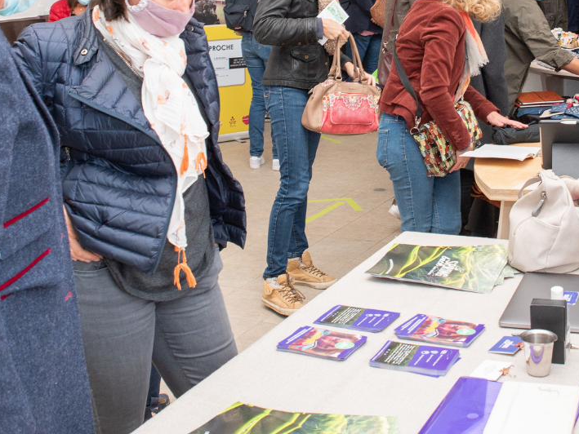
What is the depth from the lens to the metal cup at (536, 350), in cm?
163.4
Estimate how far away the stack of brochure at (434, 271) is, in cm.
225.4
